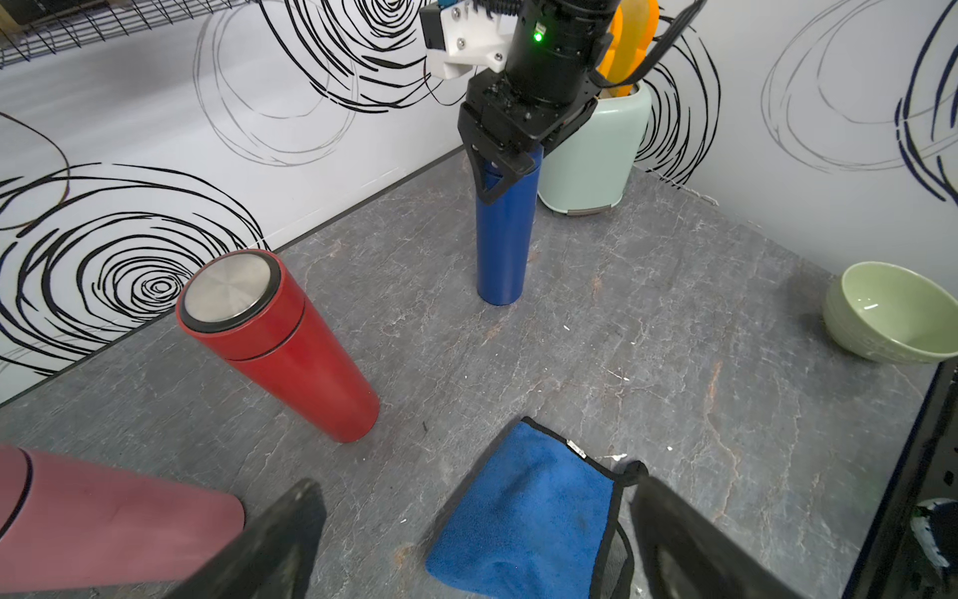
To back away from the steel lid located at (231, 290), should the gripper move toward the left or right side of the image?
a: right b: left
a
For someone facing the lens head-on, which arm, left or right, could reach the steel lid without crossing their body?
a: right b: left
a
